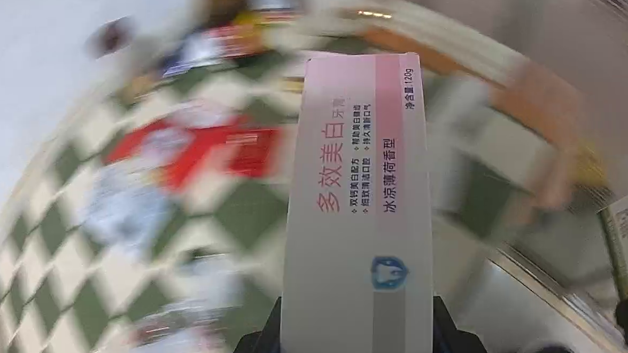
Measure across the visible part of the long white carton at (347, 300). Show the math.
True size ≈ 4.6 cm
Opposite edges: (282, 300), (431, 302)
Apparent size = √((431 - 282)² + (302 - 300)²) = 149 px
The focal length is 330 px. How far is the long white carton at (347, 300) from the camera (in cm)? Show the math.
Distance = focal length · true size / apparent size = 330 · 4.6 / 149 = 10.2 cm
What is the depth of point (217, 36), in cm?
39.5
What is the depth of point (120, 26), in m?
0.342
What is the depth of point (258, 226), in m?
0.315
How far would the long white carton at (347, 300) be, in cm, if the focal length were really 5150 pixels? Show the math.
Distance = focal length · true size / apparent size = 5150 · 4.6 / 149 = 159.0 cm
